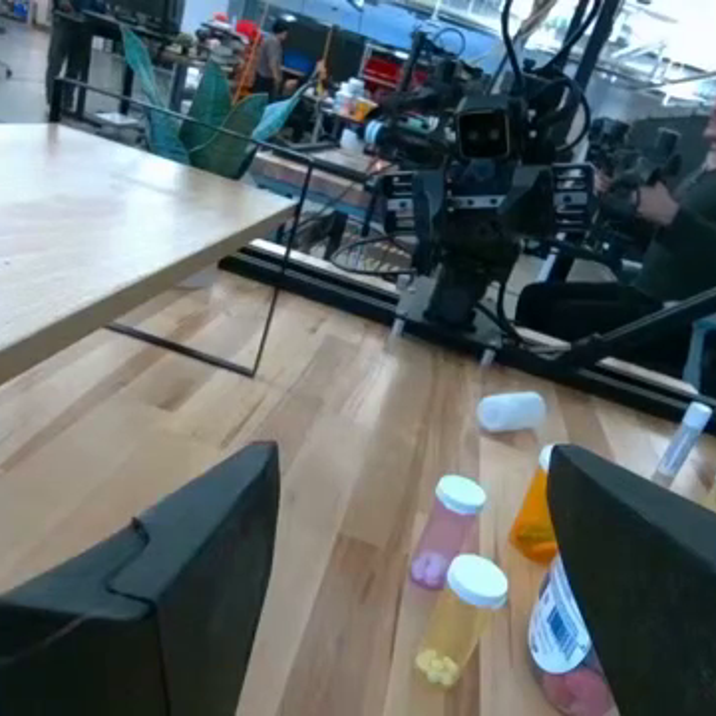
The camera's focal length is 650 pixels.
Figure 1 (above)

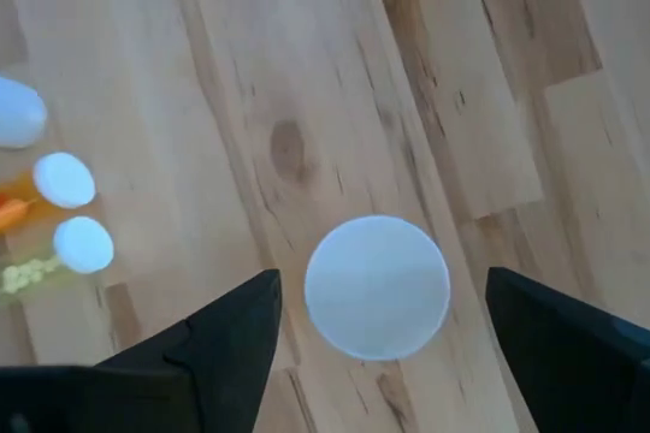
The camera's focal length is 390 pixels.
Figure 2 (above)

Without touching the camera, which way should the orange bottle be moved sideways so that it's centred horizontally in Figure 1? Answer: left
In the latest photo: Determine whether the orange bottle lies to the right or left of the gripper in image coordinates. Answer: left
